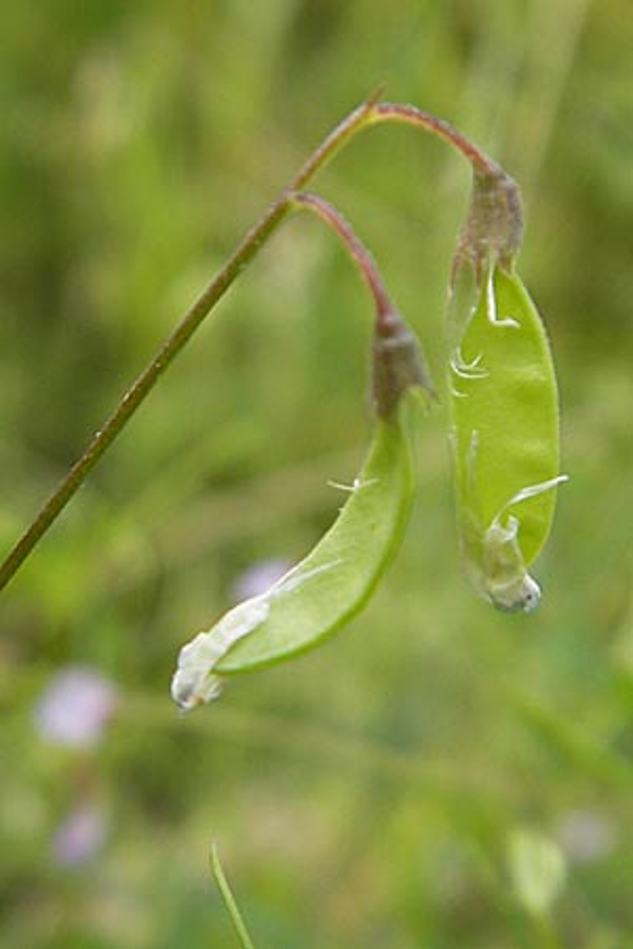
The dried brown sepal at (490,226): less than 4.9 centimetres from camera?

No.

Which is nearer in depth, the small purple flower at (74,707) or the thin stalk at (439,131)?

thin stalk

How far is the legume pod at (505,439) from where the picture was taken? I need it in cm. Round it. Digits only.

8

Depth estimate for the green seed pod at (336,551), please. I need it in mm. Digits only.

81

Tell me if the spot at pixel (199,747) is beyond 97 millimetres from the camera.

Yes.

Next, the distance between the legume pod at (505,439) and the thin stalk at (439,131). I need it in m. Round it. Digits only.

0.01

